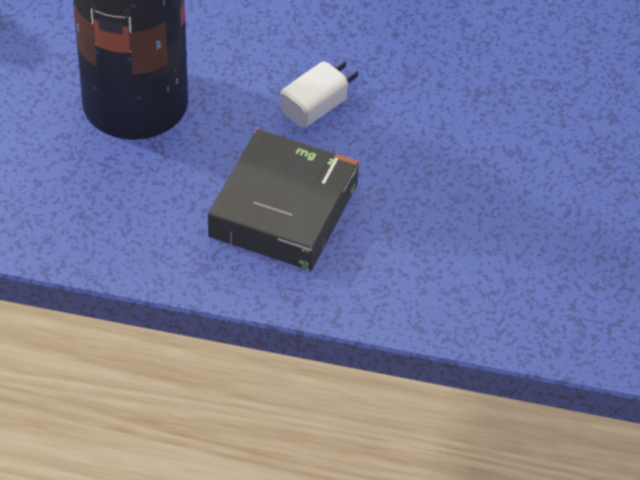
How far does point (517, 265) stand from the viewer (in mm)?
1593

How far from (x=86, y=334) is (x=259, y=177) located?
3.029ft

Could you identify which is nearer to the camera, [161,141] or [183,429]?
[161,141]

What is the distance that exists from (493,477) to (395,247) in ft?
2.724

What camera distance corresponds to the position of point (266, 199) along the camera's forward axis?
5.221 ft

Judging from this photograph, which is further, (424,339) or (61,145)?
(61,145)

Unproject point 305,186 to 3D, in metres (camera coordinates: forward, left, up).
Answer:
(1.599, 0.010, 0.036)

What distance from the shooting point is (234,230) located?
158.5 cm

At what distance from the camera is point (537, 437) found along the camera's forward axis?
241.9 centimetres

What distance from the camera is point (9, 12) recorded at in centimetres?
173.6

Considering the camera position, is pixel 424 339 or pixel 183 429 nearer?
pixel 424 339

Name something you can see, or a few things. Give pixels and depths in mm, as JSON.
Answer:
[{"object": "box", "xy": [283, 199], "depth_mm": 1592}]

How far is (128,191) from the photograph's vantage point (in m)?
1.628

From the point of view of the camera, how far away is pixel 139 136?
1.656 metres

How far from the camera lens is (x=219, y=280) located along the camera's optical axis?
5.183 ft

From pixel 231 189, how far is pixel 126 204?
0.078m

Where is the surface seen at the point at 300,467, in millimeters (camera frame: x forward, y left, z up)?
(2390, 20, -231)

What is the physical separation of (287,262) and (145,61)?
0.168 meters
